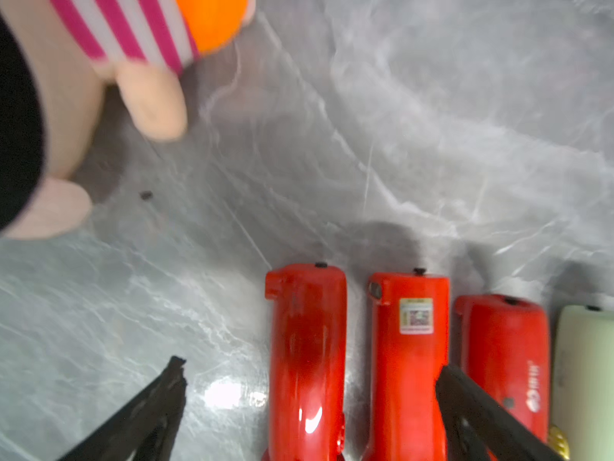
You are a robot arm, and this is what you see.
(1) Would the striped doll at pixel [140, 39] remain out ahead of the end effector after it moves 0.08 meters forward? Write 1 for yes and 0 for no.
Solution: 0
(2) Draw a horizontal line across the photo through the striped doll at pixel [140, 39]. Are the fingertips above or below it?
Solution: Below
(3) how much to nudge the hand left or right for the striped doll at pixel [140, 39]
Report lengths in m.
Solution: 0.066 meters left
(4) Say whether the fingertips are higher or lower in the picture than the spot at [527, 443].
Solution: Higher
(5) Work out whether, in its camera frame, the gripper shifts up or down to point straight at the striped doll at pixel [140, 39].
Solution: Up
